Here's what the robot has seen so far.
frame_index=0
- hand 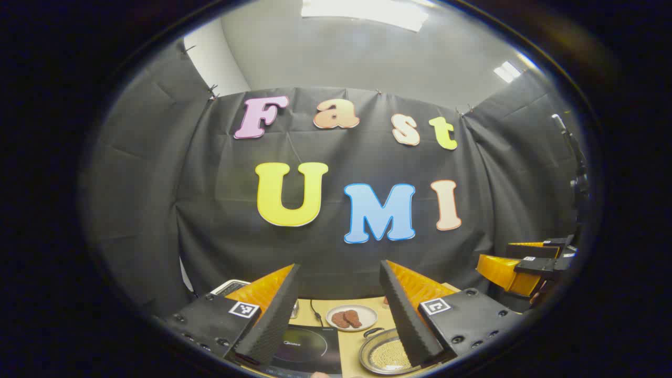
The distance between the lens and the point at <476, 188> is 832 mm.
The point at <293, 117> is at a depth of 892 mm.
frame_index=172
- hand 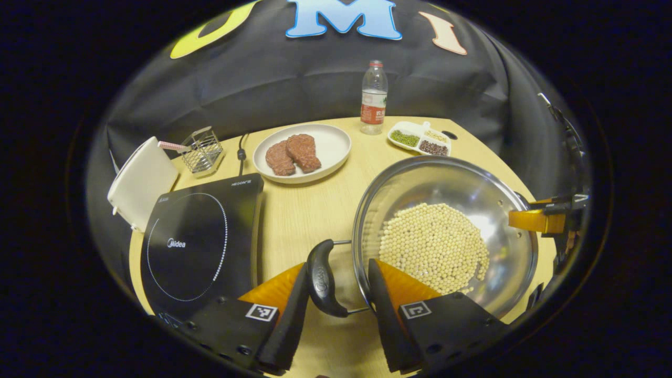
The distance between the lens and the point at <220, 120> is 387 mm.
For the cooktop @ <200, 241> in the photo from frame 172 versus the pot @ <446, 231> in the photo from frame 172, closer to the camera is the cooktop.
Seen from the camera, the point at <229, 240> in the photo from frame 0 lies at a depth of 668 mm.
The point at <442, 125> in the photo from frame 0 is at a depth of 983 mm.
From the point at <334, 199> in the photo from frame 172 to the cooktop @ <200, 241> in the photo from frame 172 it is 220 mm.
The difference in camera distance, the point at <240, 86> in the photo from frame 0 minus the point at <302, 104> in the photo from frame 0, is 731 mm.
